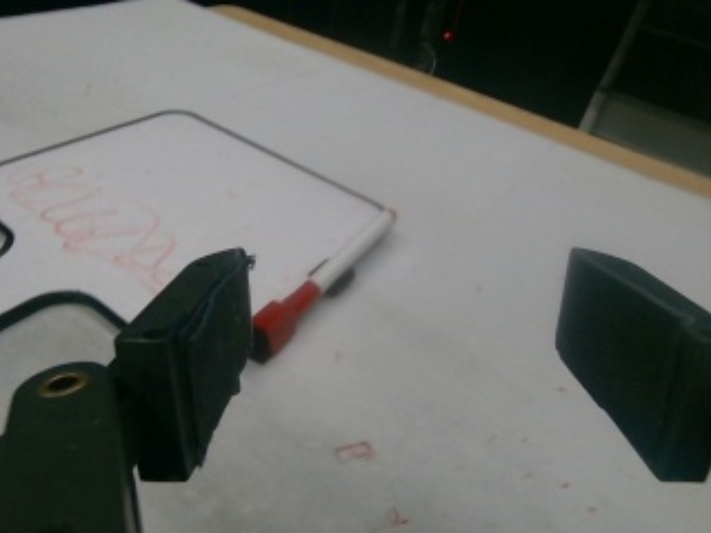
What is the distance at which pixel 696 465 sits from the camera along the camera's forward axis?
0.232ft

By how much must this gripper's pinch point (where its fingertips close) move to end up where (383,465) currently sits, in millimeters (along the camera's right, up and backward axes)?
(-1, -69, -69)

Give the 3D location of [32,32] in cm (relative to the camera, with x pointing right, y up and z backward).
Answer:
(-30.8, 22.4, -46.5)

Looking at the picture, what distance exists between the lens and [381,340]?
0.227 metres

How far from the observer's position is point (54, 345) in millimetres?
203

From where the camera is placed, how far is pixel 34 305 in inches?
8.46

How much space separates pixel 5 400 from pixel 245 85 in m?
0.331

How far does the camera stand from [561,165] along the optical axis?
0.391 metres

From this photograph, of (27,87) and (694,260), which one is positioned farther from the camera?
(27,87)

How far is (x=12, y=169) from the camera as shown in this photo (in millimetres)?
290

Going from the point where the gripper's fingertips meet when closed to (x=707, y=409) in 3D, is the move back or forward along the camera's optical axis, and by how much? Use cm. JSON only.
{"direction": "back", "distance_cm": 4.4}

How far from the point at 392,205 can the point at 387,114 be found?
0.469ft

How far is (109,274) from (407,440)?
0.523 ft

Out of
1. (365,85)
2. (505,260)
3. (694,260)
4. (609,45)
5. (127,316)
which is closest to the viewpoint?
(127,316)

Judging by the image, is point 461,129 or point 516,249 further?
point 461,129

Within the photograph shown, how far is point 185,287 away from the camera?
0.268 ft

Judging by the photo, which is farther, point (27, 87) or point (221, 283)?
point (27, 87)

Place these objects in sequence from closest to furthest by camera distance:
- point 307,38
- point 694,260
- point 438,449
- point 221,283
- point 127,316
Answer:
point 221,283 < point 438,449 < point 127,316 < point 694,260 < point 307,38

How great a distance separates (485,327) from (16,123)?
0.340 m

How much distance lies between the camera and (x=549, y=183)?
36.7 centimetres

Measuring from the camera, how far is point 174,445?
0.071 m

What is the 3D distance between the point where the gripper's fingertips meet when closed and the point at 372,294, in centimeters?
13.9

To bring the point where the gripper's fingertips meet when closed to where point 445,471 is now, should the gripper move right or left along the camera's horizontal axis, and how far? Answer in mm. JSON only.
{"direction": "right", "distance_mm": 23}

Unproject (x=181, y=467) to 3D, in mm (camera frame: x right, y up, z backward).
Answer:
(-26, -30, -72)

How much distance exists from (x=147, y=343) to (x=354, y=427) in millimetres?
139

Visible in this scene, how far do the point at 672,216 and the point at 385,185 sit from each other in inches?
8.62

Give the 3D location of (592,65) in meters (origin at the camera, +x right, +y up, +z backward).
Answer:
(0.742, 0.630, -1.483)
